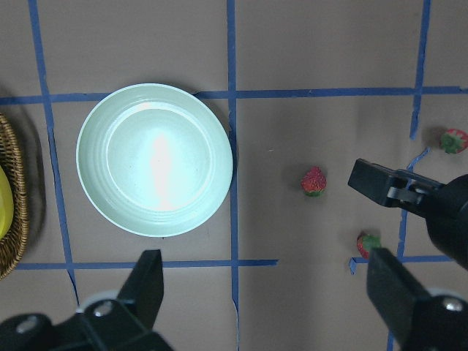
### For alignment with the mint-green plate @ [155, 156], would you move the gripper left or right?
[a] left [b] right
a

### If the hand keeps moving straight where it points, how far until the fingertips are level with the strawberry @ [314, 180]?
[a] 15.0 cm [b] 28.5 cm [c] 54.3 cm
b

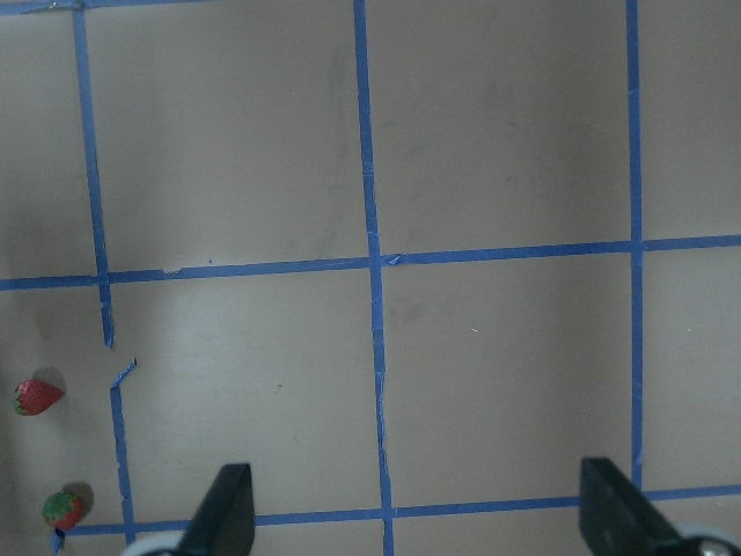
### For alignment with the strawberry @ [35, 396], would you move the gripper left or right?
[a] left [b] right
a

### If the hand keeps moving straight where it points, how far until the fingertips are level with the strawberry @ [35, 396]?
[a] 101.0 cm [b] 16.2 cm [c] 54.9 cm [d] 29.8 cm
d

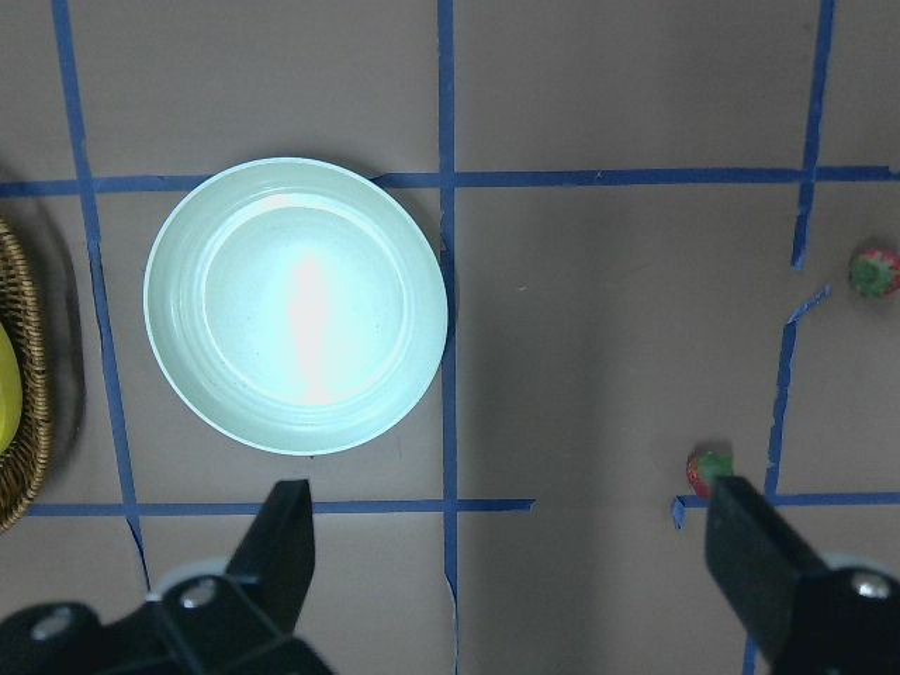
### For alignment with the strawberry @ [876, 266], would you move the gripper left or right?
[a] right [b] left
a

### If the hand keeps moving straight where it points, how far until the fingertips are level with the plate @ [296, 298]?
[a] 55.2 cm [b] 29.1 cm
b

